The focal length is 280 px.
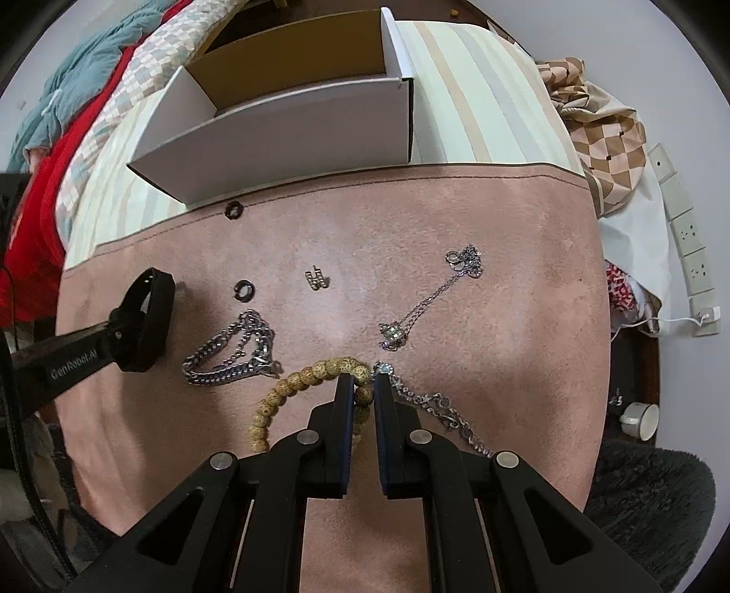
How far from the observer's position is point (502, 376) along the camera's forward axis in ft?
0.457

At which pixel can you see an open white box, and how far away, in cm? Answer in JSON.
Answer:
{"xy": [283, 123], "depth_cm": 12.1}

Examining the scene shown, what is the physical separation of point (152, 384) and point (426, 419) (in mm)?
197

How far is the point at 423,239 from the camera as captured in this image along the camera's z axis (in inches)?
6.15

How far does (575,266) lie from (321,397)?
0.177m

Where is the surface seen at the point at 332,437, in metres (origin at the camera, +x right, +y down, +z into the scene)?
(-0.009, 0.037, 0.076)

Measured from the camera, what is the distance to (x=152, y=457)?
0.157m

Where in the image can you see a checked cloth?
[607, 132]

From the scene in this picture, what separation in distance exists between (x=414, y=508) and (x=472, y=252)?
154mm

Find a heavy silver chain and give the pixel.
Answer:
(233, 356)

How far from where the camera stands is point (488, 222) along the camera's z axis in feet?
0.502

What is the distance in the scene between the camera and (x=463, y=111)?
0.168 meters

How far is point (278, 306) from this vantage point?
0.161m

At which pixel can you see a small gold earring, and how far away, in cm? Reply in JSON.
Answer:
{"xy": [316, 279], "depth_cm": 16.0}

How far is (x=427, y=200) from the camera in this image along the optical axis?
16.0 cm

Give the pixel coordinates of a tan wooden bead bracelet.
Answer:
(292, 388)

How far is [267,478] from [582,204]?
23.6cm

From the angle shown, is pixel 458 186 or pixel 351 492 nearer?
pixel 351 492

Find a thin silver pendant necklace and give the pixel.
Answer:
[429,301]

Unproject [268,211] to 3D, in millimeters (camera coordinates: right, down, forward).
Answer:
(-63, -65, 172)

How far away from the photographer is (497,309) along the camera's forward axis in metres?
0.145

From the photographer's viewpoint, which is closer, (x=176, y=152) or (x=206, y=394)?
(x=176, y=152)
